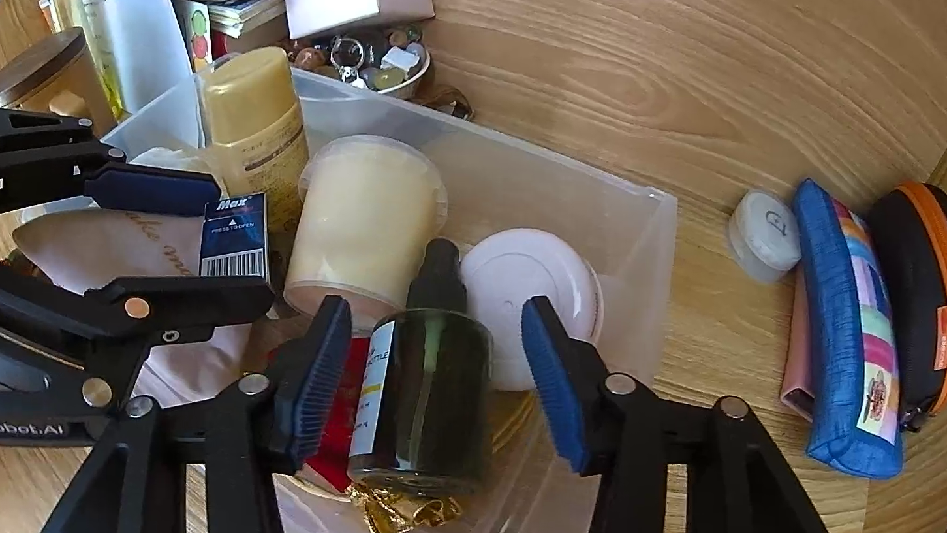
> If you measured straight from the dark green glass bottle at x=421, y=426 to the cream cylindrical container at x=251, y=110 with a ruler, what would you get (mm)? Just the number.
124
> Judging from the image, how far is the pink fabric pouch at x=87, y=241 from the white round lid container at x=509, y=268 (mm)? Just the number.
156
